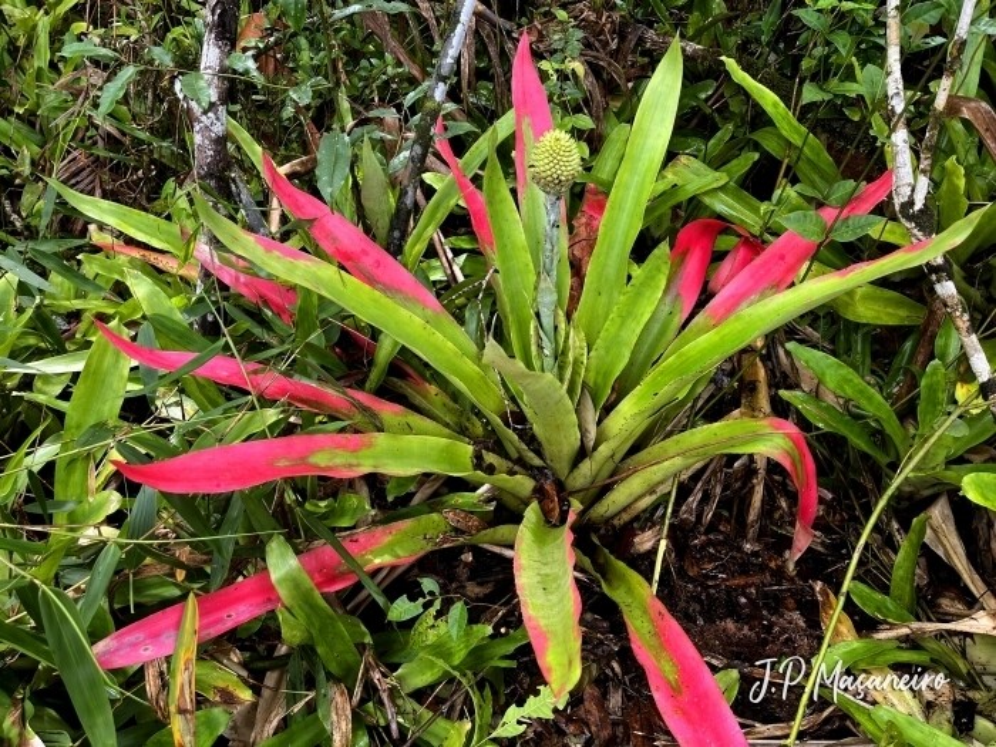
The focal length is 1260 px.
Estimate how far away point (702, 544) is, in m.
1.393
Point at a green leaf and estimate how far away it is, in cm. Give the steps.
Pixel: (366, 308)
Edges: (195, 202), (502, 399)
Size in the image = sqrt((502 - 195)^2 + (399 - 202)^2) = 365 px
Actual size: about 36.0 cm
Distance from the camera = focal length * actual size / size in the image = 1260 * 36.0 / 365 = 124.3 cm
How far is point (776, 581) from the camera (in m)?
1.366
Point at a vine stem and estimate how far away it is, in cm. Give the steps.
Pixel: (857, 559)
Edges: (786, 742), (968, 403)
Size in the image = sqrt((968 - 786)^2 + (742 - 403)^2) = 385 px
Actual size: about 39.0 cm
Distance from the camera = focal length * actual size / size in the image = 1260 * 39.0 / 385 = 127.6 cm
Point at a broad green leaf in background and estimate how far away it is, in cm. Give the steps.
Pixel: (87, 414)
Edges: (67, 520), (110, 343)
Size in the image = sqrt((110 - 67)^2 + (520 - 343)^2) = 182 px
Actual size: about 19.1 cm
Distance from the camera = focal length * actual size / size in the image = 1260 * 19.1 / 182 = 132.2 cm
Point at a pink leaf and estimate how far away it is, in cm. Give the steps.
Pixel: (265, 592)
Edges: (97, 658), (447, 524)
Size in the image = sqrt((447 - 97)^2 + (658 - 524)^2) = 375 px
Actual size: about 35.7 cm
Distance from the camera = focal length * actual size / size in the image = 1260 * 35.7 / 375 = 120.0 cm
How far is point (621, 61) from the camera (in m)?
1.759
